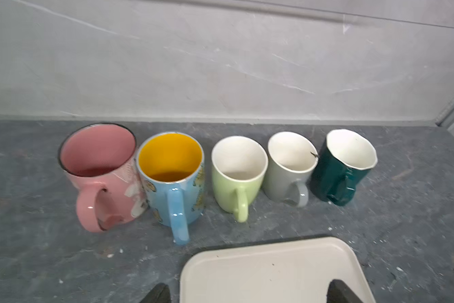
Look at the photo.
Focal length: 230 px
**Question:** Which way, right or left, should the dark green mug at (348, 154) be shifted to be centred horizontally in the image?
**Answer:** left

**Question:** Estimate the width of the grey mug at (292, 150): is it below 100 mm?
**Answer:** yes

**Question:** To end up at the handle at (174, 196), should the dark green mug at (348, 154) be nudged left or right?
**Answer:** left

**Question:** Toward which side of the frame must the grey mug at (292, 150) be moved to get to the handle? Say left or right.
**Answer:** left

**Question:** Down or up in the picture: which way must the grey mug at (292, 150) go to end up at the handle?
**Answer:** down

